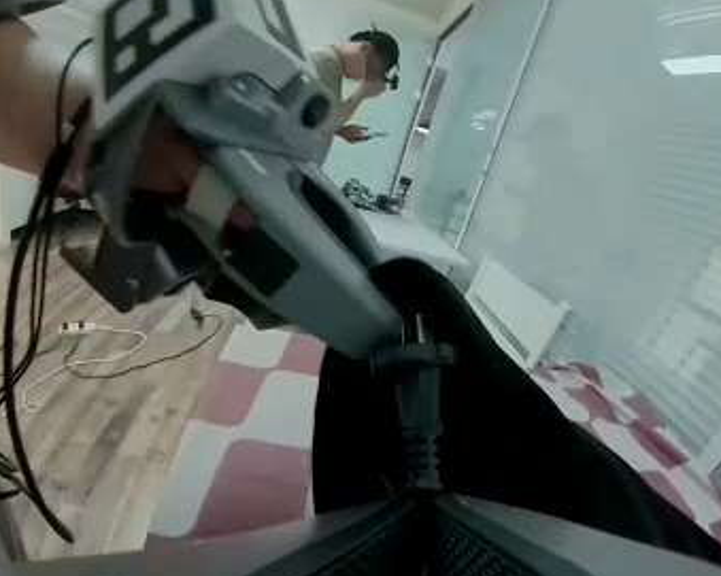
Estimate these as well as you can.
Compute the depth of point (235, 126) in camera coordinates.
Roughly 114 mm from the viewpoint.
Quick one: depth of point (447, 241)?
Roughly 1367 mm from the viewpoint.
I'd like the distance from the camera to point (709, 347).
Looks like 294 mm.
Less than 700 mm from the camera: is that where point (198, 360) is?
No
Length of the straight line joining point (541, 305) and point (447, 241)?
About 857 mm.
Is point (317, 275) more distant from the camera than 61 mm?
Yes
